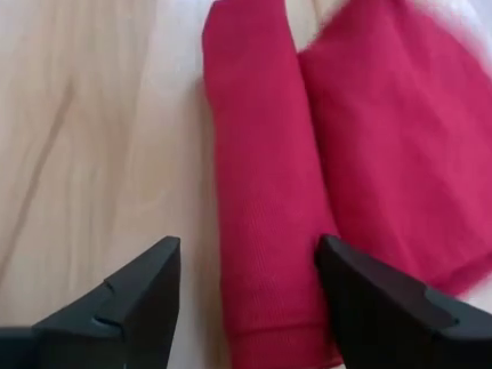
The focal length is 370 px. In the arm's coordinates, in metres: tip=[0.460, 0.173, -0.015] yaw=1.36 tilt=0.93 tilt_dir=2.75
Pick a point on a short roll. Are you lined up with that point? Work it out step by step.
Short roll: pixel (260, 175)
Going straight down, the gripper lands at: (250, 248)
Offset right in the picture ≈ -0.001 m
Offset up in the picture ≈ 0.016 m
Picture right, in the arm's axes = (cos(yaw), sin(yaw)) = (cos(1.36), sin(1.36)) = (0.209, 0.978)
Picture up, in the arm's axes = (-sin(yaw), cos(yaw)) = (-0.978, 0.209)
Move = offset right * picture right + offset up * picture up = -0.001 * (0.209, 0.978) + 0.016 * (-0.978, 0.209) = (-0.016, 0.002) m
New position = tip + move = (0.460, 0.173) + (-0.016, 0.002) = (0.444, 0.175) m
Distance to move = sqrt((-0.016)^2 + 0.002^2) = 0.016 m
Lined up (within 0.02 m)? 0.016 < 0.02, so yes
